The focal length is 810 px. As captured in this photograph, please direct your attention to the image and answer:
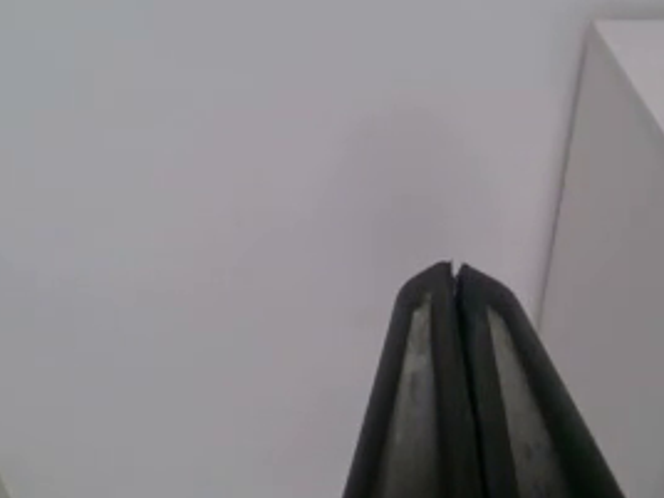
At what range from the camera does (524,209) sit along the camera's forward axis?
23.65 inches

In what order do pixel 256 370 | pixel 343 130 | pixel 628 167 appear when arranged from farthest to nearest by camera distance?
pixel 256 370
pixel 343 130
pixel 628 167

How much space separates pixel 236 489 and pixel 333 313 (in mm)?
253

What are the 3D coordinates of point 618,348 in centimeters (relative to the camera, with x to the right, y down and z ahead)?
(16.6, 5.7, 45.9)

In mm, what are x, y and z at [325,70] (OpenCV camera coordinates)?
(-3, -115, 543)

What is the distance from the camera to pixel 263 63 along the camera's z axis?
541 millimetres

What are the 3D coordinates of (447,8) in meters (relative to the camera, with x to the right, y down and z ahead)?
(0.073, -0.149, 0.521)

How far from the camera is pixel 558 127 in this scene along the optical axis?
560 millimetres

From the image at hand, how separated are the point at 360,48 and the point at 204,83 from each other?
0.104 metres

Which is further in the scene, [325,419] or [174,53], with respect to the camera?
[325,419]

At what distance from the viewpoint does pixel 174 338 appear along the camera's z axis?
67.7 cm

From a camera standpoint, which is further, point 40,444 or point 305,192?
point 40,444

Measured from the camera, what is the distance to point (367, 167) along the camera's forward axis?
583 mm

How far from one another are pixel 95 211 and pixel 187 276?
83 millimetres

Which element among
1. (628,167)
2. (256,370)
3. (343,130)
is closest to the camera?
(628,167)

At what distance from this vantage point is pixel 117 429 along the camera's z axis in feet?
2.446

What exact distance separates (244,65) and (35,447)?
16.96 inches

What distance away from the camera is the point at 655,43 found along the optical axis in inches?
18.68

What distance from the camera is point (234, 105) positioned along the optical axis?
1.827 feet

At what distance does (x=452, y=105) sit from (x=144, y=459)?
0.450m

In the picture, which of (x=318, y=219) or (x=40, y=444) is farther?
(x=40, y=444)

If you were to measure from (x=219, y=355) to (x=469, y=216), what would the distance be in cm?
24.2

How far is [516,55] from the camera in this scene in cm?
53.5
